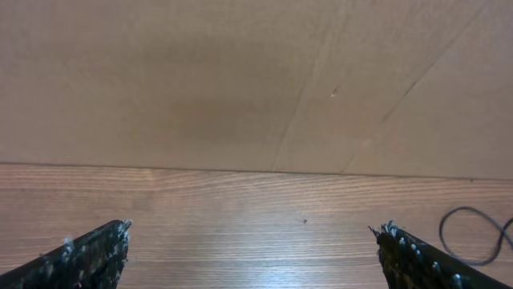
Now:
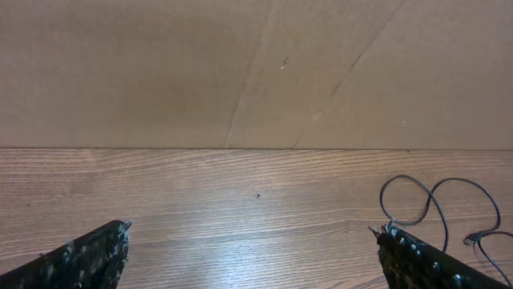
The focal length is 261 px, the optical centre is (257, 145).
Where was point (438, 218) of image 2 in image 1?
[512, 260]
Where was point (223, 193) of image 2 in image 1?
[269, 217]
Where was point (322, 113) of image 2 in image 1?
[373, 139]
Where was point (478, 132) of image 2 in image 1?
out of view
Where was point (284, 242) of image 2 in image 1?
[331, 272]
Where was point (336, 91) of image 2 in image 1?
[388, 118]
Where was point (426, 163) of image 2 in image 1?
[494, 194]
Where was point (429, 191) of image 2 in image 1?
[500, 227]
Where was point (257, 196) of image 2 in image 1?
[304, 221]
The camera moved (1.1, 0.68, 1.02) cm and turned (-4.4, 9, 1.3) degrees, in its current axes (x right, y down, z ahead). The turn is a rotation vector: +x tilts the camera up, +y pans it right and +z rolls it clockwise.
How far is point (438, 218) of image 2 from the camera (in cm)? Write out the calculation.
In image 1: (512, 260)
Lens distortion: small
With the camera's turn undone = (512, 260) rotated by (4.4, -9, -1.3) degrees = (439, 220)
Disparity in y = 220 − 218 = 2 px, too small to triangulate
Depth ≈ 56.2 cm
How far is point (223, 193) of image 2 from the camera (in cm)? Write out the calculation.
In image 1: (269, 217)
Lens distortion: small
With the camera's turn undone = (269, 217) rotated by (4.4, -9, -1.3) degrees = (229, 196)
Disparity in x = 229 − 223 = 6 px, too small to triangulate
Depth ≈ 47.4 cm
